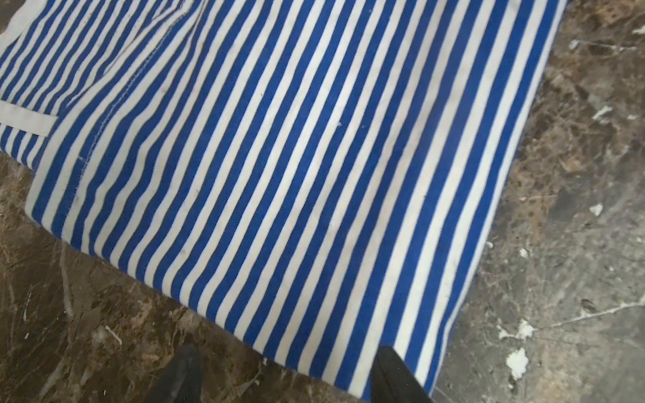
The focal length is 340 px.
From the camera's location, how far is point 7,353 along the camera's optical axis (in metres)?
0.170

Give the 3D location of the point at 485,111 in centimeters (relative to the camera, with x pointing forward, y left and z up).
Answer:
(15.2, -6.9, 3.7)

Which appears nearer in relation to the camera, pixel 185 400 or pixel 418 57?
pixel 185 400

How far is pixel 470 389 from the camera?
5.95 inches

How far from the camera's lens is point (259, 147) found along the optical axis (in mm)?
160

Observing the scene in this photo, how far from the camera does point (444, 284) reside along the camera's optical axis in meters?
0.150

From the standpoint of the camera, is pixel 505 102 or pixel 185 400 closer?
pixel 185 400

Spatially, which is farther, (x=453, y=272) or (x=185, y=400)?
(x=453, y=272)

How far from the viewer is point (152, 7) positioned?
0.181m

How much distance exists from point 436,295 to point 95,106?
0.611ft

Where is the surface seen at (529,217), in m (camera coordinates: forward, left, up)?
(0.156, -0.087, -0.005)

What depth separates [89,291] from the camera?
17.0 centimetres

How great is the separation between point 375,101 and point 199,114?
0.087 metres

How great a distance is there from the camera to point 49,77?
7.24 inches

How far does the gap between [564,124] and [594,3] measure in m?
0.057

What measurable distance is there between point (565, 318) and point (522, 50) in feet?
0.347

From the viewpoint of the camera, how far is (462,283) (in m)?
0.151

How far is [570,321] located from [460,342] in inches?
1.68

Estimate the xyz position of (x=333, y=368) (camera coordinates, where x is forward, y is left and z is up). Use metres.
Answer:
(0.149, -0.003, -0.065)

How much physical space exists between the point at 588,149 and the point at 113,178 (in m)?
0.219

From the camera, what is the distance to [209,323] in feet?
0.534
